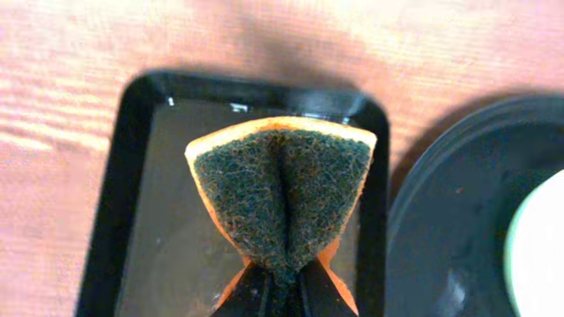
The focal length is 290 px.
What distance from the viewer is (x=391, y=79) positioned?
26.0 centimetres

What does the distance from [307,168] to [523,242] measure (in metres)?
0.248

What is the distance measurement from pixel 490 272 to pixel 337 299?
23.8cm

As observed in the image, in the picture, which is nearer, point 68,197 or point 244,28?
point 68,197

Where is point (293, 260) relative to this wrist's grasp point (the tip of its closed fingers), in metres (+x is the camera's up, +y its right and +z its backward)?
(0.007, 0.003, 0.019)

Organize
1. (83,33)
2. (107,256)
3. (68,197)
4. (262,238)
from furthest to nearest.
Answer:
(83,33) → (68,197) → (107,256) → (262,238)

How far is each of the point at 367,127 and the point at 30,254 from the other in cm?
26.6

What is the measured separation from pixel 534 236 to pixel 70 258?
0.358 metres

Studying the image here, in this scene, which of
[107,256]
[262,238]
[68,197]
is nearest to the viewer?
[262,238]

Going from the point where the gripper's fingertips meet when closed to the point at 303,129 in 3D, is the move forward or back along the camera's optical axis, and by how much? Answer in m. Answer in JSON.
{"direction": "back", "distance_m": 0.018}

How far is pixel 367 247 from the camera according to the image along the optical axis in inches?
8.31

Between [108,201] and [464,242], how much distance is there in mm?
268

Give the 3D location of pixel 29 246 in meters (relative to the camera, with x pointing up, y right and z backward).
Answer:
(-0.063, -0.183, -0.203)

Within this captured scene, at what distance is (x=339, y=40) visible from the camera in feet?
0.859

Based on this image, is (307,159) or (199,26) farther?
(199,26)

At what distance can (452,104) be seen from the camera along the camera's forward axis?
262 millimetres

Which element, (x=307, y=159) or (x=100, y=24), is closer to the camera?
(x=307, y=159)

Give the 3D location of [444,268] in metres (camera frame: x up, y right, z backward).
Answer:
(-0.087, 0.127, -0.226)

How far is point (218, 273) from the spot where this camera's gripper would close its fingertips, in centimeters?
13.4

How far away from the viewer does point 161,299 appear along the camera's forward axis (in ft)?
0.664

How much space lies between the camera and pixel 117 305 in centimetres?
19.8

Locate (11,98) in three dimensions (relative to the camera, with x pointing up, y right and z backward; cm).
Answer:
(4.8, -21.4, -22.2)

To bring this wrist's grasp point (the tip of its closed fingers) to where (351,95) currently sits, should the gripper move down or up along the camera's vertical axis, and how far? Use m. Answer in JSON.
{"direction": "up", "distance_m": 0.080}

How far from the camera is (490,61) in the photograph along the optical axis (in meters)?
0.274

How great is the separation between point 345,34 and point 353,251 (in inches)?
7.54

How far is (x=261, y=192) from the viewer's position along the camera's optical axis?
0.076 metres

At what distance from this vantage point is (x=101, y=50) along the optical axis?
0.237 m
